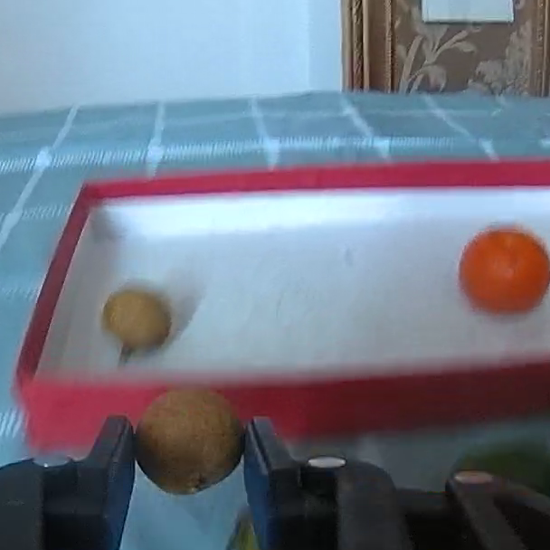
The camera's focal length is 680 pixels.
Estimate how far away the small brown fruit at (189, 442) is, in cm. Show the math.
Real size ≈ 2.3 cm
Opposite edges: (189, 389), (189, 493)
Size in the image = 493 − 389 = 104 px
Distance from the camera = focal length × real size ÷ size in the image = 680 × 2.3 ÷ 104 = 15.0 cm
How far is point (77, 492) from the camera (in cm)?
10.0
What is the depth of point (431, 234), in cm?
36.6
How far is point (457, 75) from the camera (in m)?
0.932
